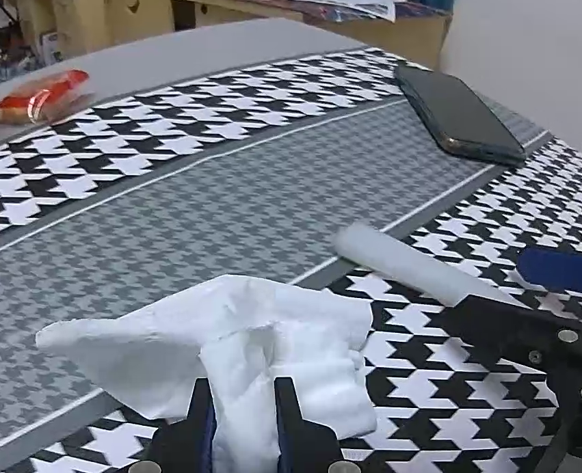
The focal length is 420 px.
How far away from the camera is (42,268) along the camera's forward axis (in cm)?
16.8

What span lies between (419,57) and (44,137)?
948 mm

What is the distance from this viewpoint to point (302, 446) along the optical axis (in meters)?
0.08

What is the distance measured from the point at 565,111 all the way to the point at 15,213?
3.564 feet

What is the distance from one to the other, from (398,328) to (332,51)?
0.37 metres

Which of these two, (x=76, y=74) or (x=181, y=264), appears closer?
(x=181, y=264)

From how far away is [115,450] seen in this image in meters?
0.11

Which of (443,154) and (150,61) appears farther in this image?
(150,61)

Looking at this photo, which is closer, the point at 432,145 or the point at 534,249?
the point at 534,249

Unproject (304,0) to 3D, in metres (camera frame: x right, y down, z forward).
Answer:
(0.037, -0.448, 0.709)

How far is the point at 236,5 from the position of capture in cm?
72.3

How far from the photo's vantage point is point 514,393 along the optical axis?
14.5 centimetres

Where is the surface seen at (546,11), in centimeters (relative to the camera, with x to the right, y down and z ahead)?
(61.7, -54.6, 76.1)

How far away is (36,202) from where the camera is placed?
0.20 meters

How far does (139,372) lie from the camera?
0.377 feet

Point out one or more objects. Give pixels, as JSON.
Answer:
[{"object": "crumpled white tissue", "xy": [239, 340]}]

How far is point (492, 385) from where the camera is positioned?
147 millimetres

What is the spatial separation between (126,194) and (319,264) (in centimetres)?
11.0
